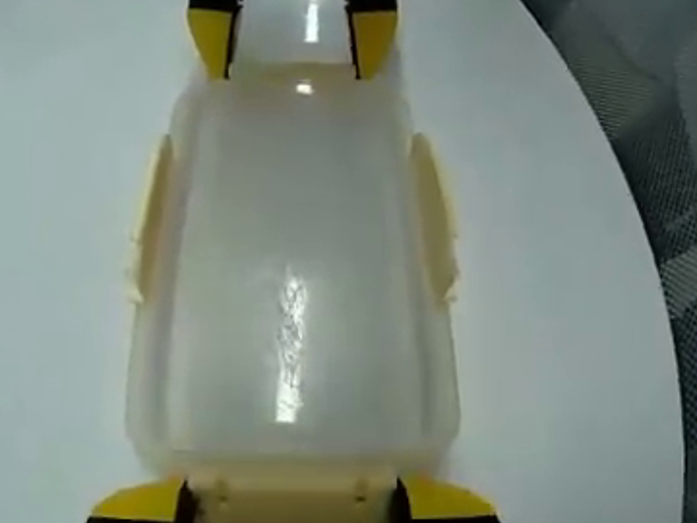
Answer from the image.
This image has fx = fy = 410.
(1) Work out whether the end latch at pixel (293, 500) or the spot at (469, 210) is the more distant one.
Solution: The spot at (469, 210) sits farther back.
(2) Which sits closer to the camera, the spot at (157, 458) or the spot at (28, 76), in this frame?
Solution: It looks like the spot at (157, 458) is nearer.
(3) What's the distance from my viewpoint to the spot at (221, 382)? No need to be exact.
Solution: About 12 cm.
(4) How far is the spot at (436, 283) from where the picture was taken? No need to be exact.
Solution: It's 15 cm away.
